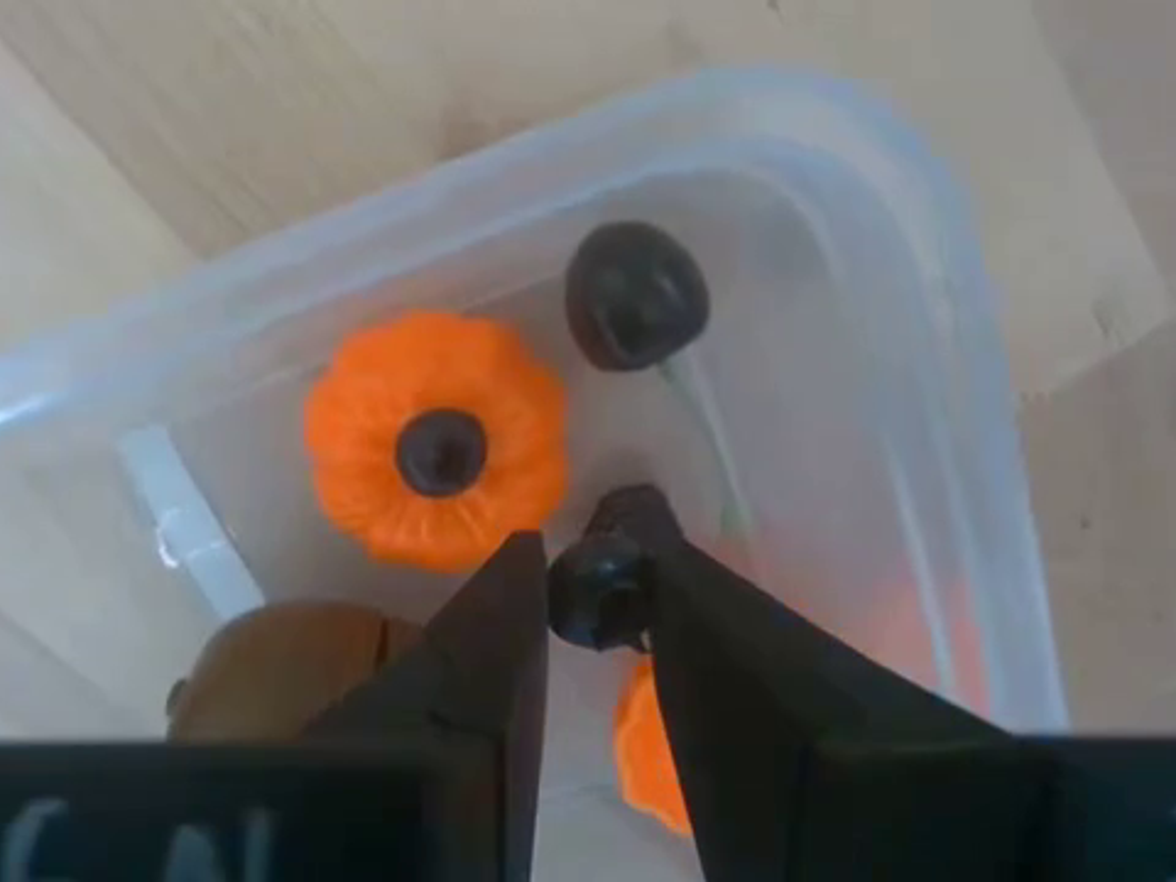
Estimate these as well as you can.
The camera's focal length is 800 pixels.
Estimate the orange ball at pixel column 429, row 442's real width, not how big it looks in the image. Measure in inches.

1.7 inches wide.

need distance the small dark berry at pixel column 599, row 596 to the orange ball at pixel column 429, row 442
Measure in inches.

Looks like 1.7 inches.

